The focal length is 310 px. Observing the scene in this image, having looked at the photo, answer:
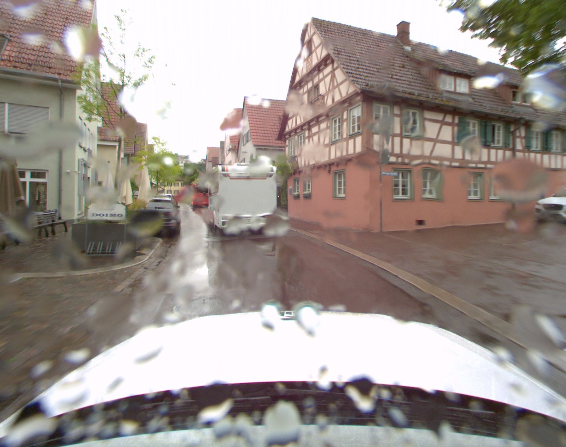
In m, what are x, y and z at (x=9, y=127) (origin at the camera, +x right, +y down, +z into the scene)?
(-11.72, -4.10, 13.05)

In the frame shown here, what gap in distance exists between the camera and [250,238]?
1131 cm

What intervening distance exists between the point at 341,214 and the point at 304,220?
3533mm

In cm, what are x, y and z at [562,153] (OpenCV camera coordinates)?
(1516, -374, 1611)

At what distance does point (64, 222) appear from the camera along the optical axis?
11600mm

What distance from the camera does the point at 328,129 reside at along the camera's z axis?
14514 millimetres

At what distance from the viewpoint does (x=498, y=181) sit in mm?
14791

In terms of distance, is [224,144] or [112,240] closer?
[112,240]

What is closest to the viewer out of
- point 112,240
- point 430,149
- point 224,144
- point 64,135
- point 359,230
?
point 112,240

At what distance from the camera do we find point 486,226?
13.1 m

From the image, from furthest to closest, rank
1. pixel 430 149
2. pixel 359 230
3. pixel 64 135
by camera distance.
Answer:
pixel 64 135
pixel 430 149
pixel 359 230

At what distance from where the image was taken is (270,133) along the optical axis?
91.9 feet

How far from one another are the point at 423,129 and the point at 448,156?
1.74 metres

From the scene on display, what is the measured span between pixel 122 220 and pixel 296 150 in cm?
1228

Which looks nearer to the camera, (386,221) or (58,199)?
(386,221)

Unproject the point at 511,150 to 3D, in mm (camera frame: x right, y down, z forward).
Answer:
(11264, -3556, 14647)

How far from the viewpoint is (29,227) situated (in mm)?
11324

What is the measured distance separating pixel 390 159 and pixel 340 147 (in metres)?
2.38

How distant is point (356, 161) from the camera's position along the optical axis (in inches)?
500

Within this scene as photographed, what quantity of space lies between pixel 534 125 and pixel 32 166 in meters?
24.1

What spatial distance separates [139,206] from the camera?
29.9 ft

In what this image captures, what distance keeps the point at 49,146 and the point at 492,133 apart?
2037 cm
